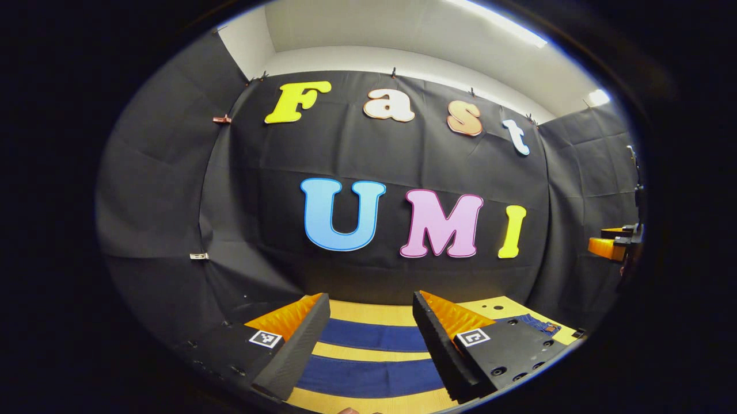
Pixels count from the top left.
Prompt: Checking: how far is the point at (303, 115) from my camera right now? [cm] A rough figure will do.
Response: roughly 63 centimetres

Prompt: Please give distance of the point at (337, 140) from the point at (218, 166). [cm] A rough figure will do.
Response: roughly 55 centimetres

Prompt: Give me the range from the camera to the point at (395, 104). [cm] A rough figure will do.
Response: roughly 67 centimetres

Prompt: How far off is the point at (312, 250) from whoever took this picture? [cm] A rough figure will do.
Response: roughly 67 centimetres

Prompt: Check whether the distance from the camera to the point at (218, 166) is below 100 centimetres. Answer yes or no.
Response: yes

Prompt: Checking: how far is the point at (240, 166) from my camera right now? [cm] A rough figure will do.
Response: roughly 61 centimetres

